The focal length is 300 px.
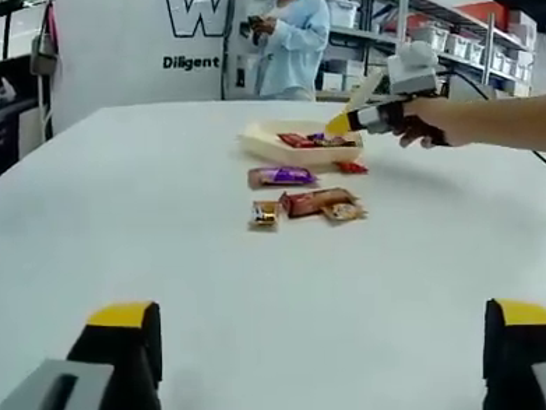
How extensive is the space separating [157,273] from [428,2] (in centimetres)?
321.0

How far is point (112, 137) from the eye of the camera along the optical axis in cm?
57.3

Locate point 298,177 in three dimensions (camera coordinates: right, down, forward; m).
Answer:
(0.030, -0.034, 0.358)

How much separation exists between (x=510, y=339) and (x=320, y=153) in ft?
1.165

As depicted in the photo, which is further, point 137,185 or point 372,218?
point 137,185

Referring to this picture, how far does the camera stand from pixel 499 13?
8.896 feet

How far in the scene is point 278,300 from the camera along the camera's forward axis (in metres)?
0.193

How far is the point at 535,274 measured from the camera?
186 millimetres

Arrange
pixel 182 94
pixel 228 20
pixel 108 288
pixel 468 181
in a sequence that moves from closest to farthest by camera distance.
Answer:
1. pixel 108 288
2. pixel 468 181
3. pixel 228 20
4. pixel 182 94

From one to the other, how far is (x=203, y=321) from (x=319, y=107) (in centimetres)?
93.6

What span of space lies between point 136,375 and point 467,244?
290 millimetres

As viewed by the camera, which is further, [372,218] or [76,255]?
[372,218]

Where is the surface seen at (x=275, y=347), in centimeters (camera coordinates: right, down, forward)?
(-0.1, 8.2, 15.7)

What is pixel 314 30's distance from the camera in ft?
4.198

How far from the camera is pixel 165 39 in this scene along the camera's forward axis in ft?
7.185

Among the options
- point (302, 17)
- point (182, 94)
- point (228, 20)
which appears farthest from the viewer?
point (182, 94)

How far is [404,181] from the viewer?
394 millimetres

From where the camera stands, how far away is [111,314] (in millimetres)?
95

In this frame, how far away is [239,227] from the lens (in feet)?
0.907

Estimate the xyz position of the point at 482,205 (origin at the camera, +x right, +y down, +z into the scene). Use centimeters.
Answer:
(27.9, 0.6, 32.4)

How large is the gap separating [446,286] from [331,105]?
0.970 metres

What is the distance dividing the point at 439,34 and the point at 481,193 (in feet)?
9.597

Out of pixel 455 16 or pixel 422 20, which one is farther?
pixel 422 20
